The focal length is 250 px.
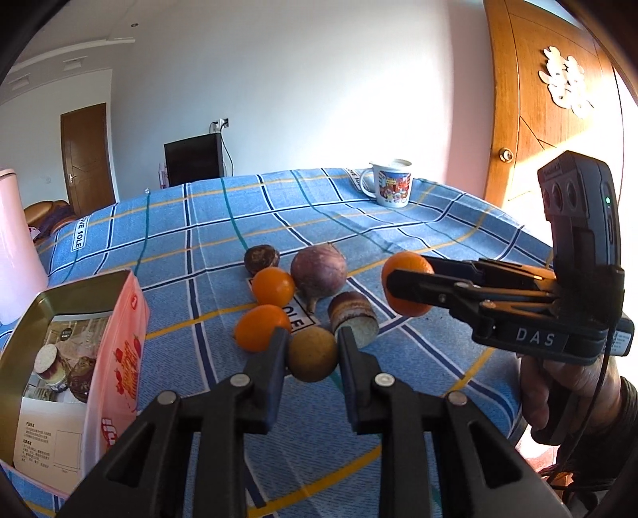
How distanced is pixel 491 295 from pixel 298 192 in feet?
1.433

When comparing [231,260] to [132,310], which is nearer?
[132,310]

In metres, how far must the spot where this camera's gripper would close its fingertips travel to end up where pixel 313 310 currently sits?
0.077

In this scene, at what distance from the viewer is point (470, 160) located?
33.96 inches

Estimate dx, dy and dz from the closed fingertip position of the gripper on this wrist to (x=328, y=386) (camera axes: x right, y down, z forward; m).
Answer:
(0.011, 0.039, 0.014)

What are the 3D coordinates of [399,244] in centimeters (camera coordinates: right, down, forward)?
(12.1, -3.9, 31.9)

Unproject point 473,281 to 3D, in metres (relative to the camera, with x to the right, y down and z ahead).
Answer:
(0.120, 0.007, 0.153)

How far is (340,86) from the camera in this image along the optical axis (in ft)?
3.371

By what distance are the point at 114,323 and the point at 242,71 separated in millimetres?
1817

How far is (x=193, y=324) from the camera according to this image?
187 millimetres

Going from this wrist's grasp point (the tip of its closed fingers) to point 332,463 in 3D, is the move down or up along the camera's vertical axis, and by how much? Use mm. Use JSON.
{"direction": "down", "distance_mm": 66}

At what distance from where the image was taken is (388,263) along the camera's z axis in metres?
0.164

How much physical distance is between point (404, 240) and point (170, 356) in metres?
0.319

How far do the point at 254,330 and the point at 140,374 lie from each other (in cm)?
10.0

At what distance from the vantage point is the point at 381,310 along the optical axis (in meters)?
0.211

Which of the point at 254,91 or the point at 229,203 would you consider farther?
the point at 254,91

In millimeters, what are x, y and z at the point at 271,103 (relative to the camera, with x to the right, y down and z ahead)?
(-254, -1071, 1252)

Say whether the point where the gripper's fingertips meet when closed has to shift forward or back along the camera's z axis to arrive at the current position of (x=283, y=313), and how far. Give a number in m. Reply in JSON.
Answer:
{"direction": "forward", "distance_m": 0.039}

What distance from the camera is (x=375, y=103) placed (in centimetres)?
100.3

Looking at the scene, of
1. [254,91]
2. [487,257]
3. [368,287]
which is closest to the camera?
[368,287]

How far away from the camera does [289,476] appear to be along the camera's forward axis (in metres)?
0.092

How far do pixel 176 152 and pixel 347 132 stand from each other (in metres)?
1.398

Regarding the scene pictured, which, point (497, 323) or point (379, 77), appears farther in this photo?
point (379, 77)

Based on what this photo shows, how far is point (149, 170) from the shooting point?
2.246 m

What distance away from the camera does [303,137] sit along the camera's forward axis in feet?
4.222

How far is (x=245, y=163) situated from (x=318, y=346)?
1.732m

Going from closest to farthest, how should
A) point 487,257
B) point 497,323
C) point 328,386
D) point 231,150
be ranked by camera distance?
point 497,323 → point 328,386 → point 487,257 → point 231,150
